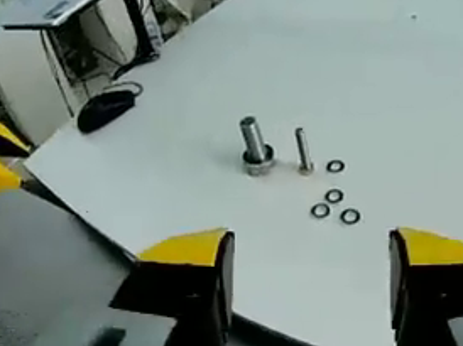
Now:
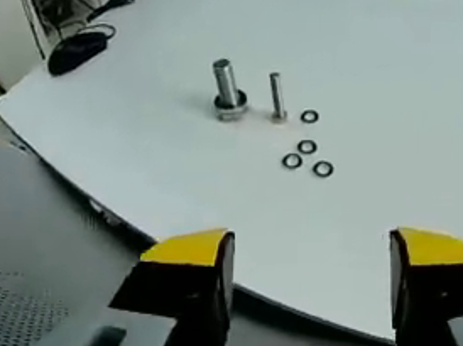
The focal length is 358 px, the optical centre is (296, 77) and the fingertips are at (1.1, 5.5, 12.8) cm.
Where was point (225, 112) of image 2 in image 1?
[253, 166]
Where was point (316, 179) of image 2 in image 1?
[343, 227]
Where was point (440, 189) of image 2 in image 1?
out of view
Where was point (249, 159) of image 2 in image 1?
[278, 211]
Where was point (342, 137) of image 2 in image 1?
[368, 181]
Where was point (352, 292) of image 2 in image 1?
[374, 330]
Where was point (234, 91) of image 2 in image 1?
[261, 146]
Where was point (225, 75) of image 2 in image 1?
[252, 131]
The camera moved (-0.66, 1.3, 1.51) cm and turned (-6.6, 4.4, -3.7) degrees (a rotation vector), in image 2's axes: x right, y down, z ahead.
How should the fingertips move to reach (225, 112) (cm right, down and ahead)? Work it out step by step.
Match in image 1: (253, 166)
Lens distortion: small
Corrected for the turn = (253, 166) rotated by (6.6, -4.4, 3.7) degrees = (222, 120)
Shift in y = 120 - 112 = 8 px, too small to triangulate
Depth ≈ 37.5 cm
Right of the camera = (x - centre x) × depth / focal length = (225 - 296) × 37.5 / 358 = -7.4 cm
Down from the camera = (y - centre y) × depth / focal length = (112 - 77) × 37.5 / 358 = 3.7 cm
From the fingertips = (right, down, depth) - fingertips = (-7.4, 3.7, 37.5) - (1.1, 5.5, 12.8) = (-8.5, -1.8, 24.7) cm
Is that point where the fingertips would close? no
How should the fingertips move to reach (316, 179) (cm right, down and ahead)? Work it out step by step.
Match in image 1: (343, 227)
Lens distortion: too large to triangulate
Depth ≈ 31.9 cm
Right of the camera ≈ 1.9 cm
Down from the camera ≈ 9.4 cm
From the fingertips = (right, down, depth) - fingertips = (1.9, 9.4, 31.9) - (1.1, 5.5, 12.8) = (0.8, 3.9, 19.1) cm
Is that point where the fingertips would close? no
